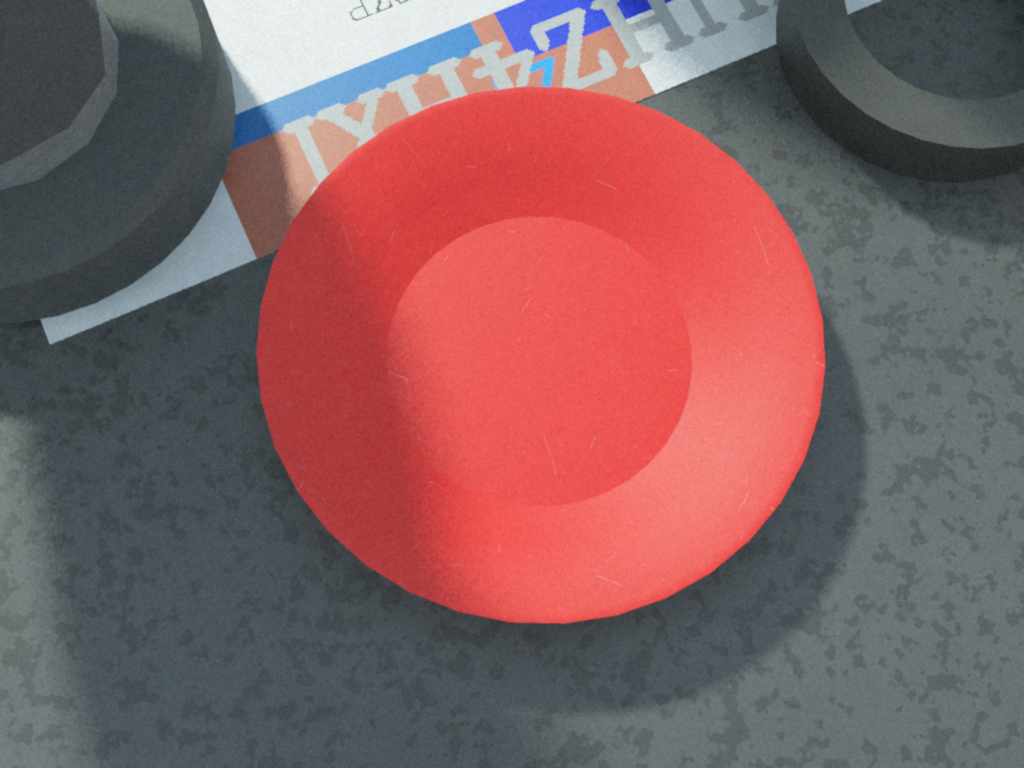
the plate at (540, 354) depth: 15.2 inches
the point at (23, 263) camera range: 14.1 inches
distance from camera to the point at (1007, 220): 16.0 inches
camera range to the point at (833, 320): 15.5 inches
